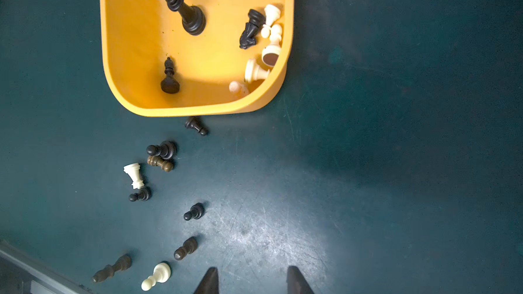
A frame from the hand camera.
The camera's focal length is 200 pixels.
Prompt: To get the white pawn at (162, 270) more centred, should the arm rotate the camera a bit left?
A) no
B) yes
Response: B)

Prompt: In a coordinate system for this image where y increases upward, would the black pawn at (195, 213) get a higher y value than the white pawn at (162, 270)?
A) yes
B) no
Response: A)

